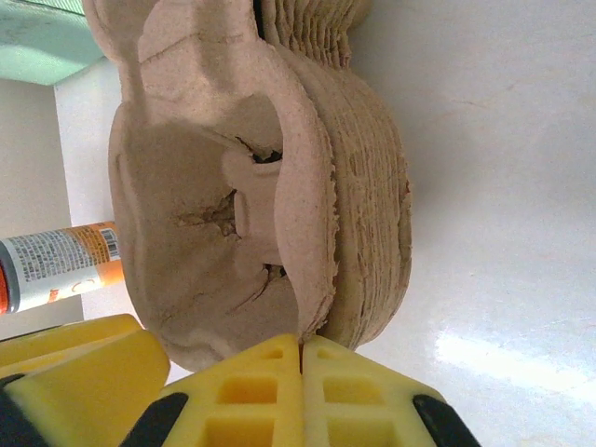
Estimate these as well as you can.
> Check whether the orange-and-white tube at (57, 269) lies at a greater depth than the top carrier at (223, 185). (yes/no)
yes
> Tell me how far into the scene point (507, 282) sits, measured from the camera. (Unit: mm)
approximately 142 millimeters
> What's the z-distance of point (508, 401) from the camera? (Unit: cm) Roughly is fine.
approximately 15 centimeters
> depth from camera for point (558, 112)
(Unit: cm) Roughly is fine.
approximately 12 centimeters
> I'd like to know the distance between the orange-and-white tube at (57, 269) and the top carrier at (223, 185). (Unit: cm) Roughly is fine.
approximately 18 centimeters
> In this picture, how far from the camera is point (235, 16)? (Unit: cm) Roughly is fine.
approximately 10 centimeters
